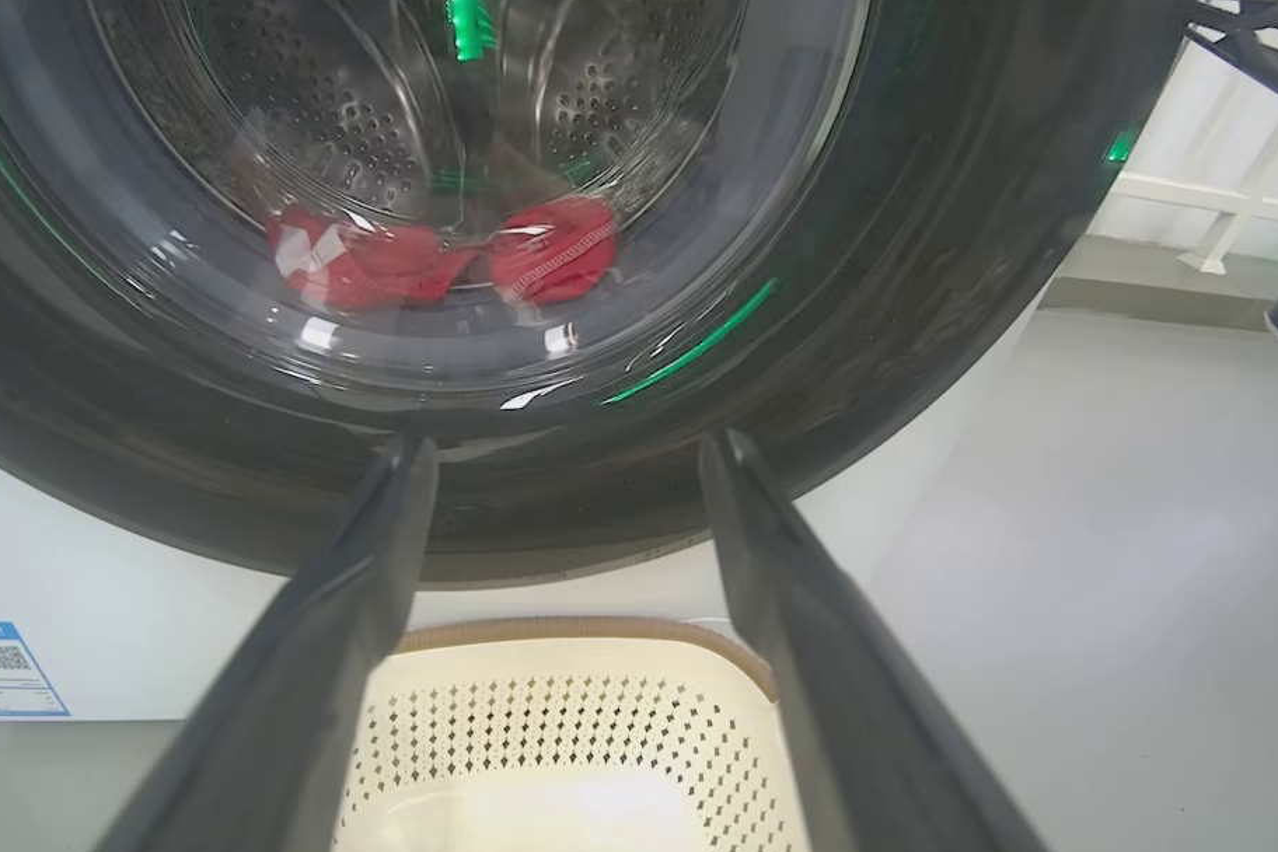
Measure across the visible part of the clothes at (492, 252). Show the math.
Actual size ≈ 17.1 cm
Opposite edges: (274, 260), (613, 248)
Apparent size = sqrt((613 - 274)^2 + (260 - 248)^2) = 339 px
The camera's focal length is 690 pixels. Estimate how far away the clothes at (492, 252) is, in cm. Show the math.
Distance = focal length * actual size / apparent size = 690 * 17.1 / 339 = 34.8 cm
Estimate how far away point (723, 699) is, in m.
0.452
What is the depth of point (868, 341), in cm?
31.3
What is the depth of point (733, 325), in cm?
34.0
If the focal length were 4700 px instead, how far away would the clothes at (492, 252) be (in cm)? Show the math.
Distance = focal length * actual size / apparent size = 4700 * 17.1 / 339 = 237.1 cm
